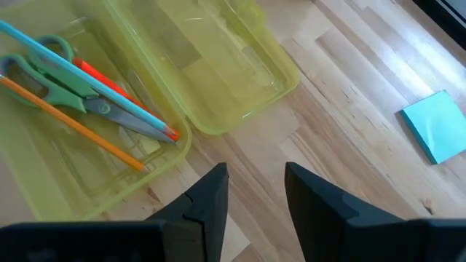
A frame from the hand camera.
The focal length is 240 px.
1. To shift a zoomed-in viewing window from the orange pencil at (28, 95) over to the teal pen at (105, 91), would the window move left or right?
right
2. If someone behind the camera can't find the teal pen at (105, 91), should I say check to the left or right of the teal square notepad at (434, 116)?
left
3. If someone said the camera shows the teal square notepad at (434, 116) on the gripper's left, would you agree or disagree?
disagree
